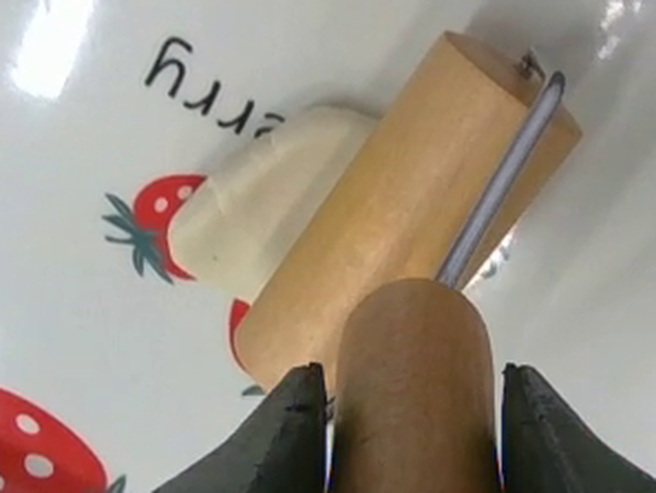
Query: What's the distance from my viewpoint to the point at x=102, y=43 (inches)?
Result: 10.1
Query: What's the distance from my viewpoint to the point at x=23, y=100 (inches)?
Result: 10.6
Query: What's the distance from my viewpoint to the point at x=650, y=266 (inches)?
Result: 9.9
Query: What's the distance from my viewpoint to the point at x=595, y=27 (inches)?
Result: 9.0
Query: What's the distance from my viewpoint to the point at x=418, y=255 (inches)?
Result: 8.3
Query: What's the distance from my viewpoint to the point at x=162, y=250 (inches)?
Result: 11.0
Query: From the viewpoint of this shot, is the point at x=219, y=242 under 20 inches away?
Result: yes
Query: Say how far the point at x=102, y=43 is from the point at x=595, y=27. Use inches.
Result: 5.0
